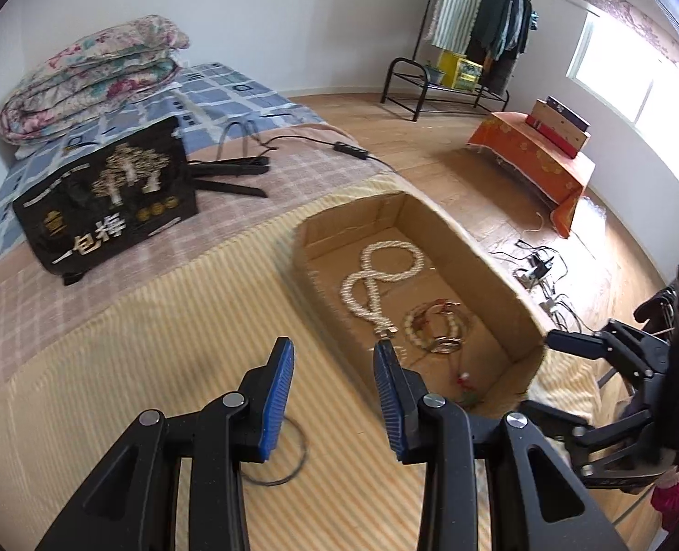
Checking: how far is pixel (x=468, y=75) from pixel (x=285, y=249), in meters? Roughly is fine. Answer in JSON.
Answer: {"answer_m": 2.20}
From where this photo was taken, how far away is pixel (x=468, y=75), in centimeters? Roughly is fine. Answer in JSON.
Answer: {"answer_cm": 159}
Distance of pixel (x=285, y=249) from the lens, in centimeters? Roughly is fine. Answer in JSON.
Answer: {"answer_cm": 33}
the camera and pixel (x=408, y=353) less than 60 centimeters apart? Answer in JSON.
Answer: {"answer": true}
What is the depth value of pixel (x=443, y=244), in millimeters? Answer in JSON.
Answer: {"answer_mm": 327}
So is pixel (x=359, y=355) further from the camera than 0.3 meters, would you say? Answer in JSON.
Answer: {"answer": false}
